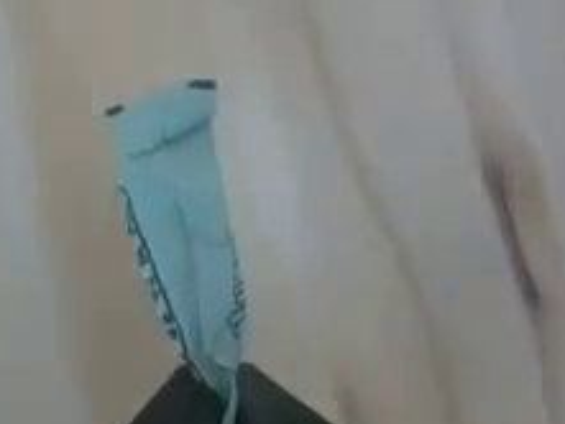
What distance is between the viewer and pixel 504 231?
0.157m

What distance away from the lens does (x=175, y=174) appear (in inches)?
4.23

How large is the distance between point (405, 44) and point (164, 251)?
7.4 cm

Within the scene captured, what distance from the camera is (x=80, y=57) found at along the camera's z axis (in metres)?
0.148

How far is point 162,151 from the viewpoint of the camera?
107 mm

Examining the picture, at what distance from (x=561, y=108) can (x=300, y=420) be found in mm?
96

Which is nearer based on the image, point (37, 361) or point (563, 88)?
point (37, 361)

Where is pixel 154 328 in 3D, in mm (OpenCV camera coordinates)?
(-23, 21, 146)

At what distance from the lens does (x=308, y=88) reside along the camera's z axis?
0.154 meters

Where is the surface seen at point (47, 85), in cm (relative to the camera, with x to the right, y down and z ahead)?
(-4.3, -2.3, 14.7)

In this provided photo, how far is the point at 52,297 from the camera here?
14.3 centimetres

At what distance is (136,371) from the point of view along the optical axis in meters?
0.144

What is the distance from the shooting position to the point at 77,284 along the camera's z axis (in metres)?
0.144

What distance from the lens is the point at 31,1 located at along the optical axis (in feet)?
0.486

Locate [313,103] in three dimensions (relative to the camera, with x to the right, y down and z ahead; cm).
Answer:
(0.5, -1.9, 15.4)

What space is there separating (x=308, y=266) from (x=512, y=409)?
0.144 ft

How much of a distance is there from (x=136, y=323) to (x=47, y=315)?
1.6 centimetres

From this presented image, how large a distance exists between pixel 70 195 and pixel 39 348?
0.092ft
